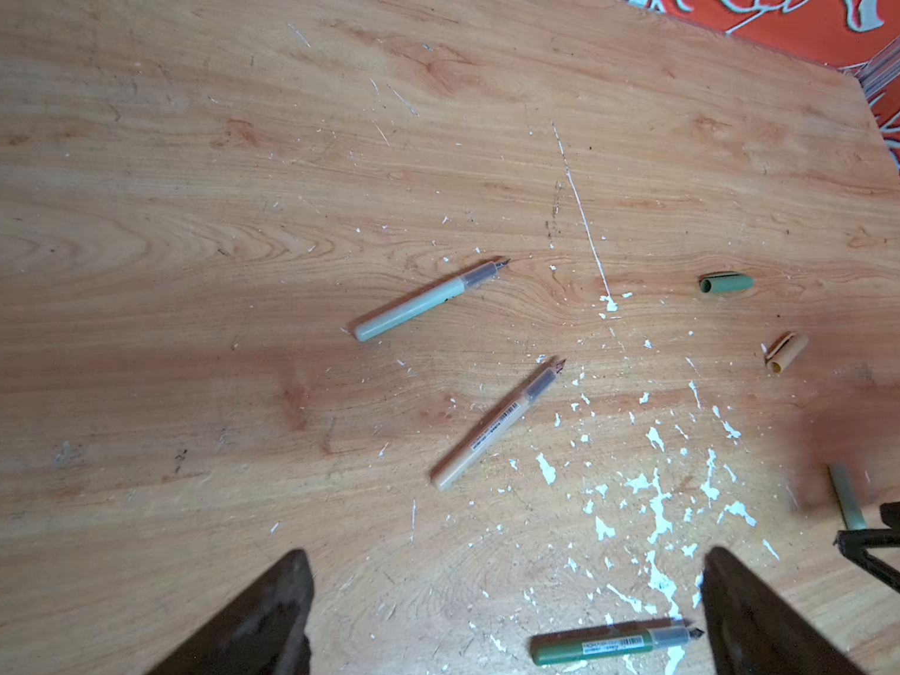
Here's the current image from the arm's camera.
Operator: If the robot visits the tan pen near (496, 423) first and then the dark green cap near (725, 284), which way does it travel between them, right or left?
Robot: Right.
Operator: Which should a helper touch first if told to work through the objects from right to left in this photo, the pale green pen near (428, 300) or the dark green pen near (609, 642)?
Robot: The dark green pen.
Operator: Would an arrow drawn from the gripper pointing toward the dark green pen near (609, 642) aim to the left or right?
Robot: Right.
Operator: Suppose the left side of the image were blacked out. Would the dark green cap near (725, 284) be hidden?
Robot: No.
Operator: For which would a laser rangefinder at the camera measure a longer light flight time: the dark green cap near (725, 284) or the dark green pen near (609, 642)?
Robot: The dark green cap.
